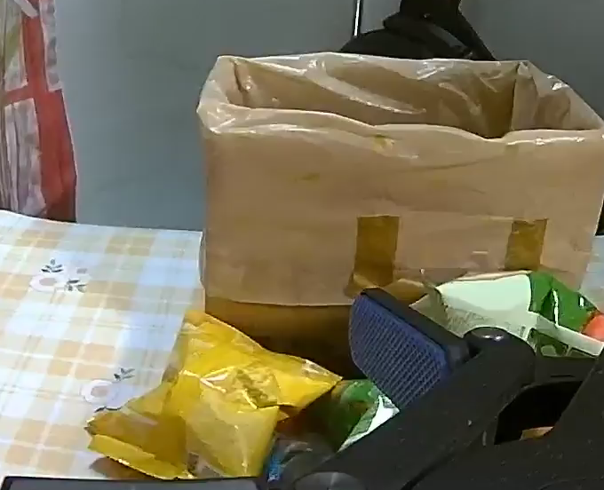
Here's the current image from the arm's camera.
Is pixel x=433, y=212 in front of pixel x=488, y=306, as seen from the camera? Return a boolean. false
Is pixel x=322, y=342 in front of pixel x=139, y=34, as seen from the camera? Return a boolean. true
Is pixel x=139, y=443 in front of pixel x=163, y=168, as seen from the camera? Return a boolean. true
Checking: how far is pixel x=482, y=216 from my camera right now, in inches? Tell me briefly. The distance between the lens and pixel x=482, y=216 is 17.5 in.
Tell me how far it is between pixel x=322, y=342 and pixel x=163, y=168. [inches] Tell me briefly. Going straight from pixel x=322, y=342 to pixel x=163, y=168 covers 44.1 in.
